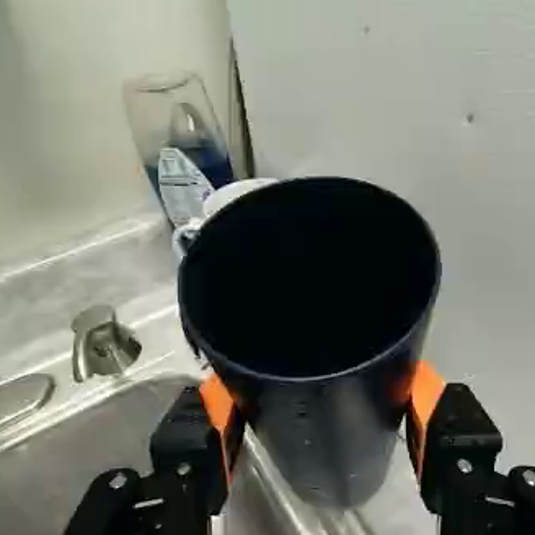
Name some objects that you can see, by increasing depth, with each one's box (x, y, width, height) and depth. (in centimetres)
- clear dish soap bottle: [124, 73, 109, 154], 40.0 cm
- metal faucet: [72, 305, 70, 78], 40.3 cm

